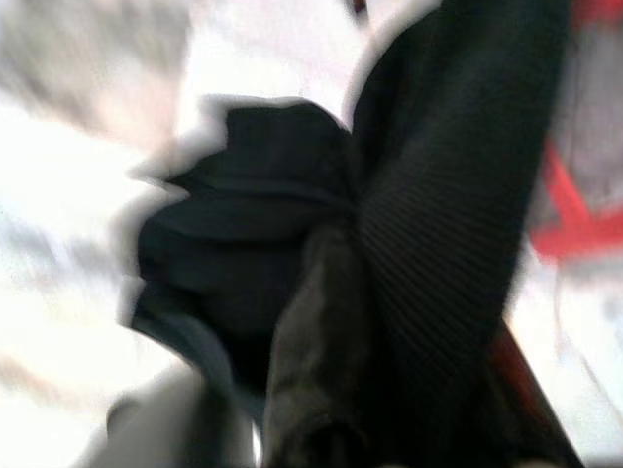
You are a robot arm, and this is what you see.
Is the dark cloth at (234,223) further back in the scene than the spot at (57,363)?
Nope.
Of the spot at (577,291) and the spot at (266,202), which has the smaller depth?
The spot at (266,202).
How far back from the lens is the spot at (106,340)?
63.8cm.
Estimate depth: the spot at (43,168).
64.4cm.
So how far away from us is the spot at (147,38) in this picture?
64.6cm.
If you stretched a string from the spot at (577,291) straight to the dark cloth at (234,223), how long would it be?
70.4cm.
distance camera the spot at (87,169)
64.4cm.
